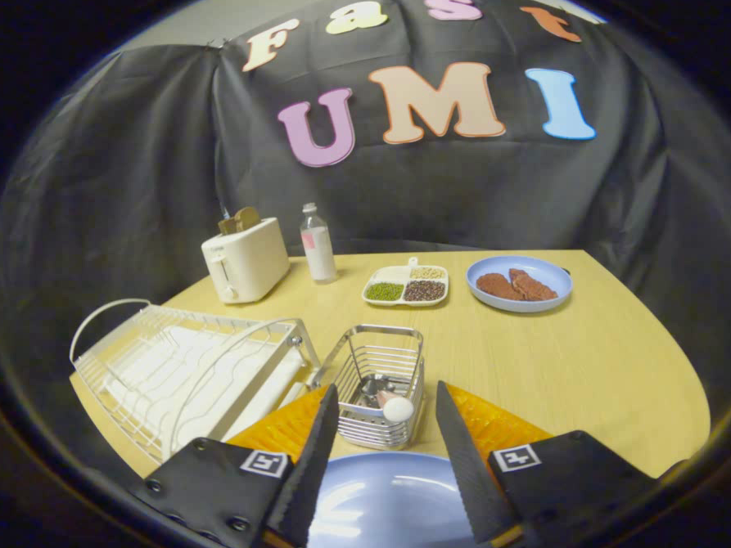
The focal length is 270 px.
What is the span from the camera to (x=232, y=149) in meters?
0.910

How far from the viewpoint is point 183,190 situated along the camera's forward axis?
87.4cm

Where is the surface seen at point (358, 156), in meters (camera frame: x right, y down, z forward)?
(-0.030, -0.428, 0.776)

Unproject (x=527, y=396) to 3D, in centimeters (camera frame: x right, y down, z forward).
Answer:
(18.1, 15.8, 23.1)

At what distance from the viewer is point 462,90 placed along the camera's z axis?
0.569 m

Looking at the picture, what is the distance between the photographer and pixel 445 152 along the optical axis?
2.227 feet

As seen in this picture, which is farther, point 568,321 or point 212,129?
point 212,129

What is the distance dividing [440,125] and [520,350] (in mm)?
709

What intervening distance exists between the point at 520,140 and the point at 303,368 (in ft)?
2.692

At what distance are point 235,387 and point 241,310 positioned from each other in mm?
273

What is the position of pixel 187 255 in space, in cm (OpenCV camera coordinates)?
(-73.4, -9.4, 92.6)

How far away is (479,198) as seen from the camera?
27.55 inches

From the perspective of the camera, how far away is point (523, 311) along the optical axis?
366 mm

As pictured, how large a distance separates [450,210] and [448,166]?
154 mm

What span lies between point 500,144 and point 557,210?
0.276 metres

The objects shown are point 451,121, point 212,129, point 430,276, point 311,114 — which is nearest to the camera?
point 430,276

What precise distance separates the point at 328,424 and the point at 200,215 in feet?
3.823

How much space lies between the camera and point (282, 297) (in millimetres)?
583

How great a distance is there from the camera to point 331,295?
0.547 m

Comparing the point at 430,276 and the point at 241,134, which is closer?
the point at 430,276

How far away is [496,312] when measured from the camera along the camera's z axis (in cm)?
39.1

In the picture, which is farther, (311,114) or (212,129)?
(212,129)

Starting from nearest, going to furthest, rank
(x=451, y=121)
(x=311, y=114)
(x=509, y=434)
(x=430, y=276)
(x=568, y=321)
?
1. (x=509, y=434)
2. (x=568, y=321)
3. (x=430, y=276)
4. (x=451, y=121)
5. (x=311, y=114)
